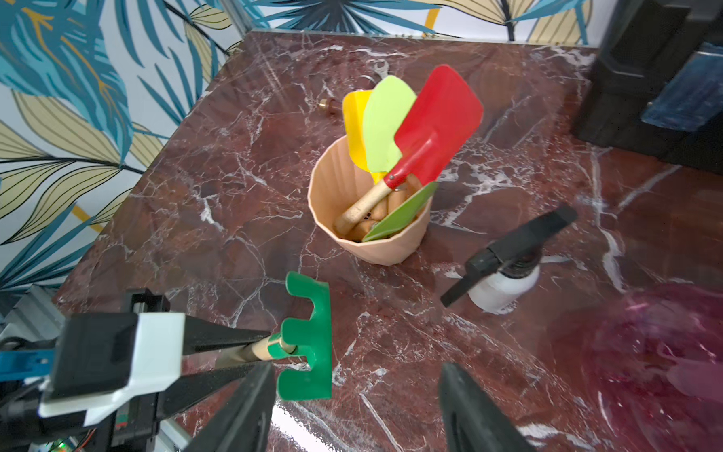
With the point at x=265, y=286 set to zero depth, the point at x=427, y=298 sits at -58 mm.
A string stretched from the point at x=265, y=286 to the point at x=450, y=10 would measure 559 mm.
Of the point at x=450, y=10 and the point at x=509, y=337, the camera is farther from the point at x=450, y=10.
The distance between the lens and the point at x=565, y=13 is 439 mm.
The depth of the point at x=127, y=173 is 611 mm.
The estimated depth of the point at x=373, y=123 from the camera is 300 mm.
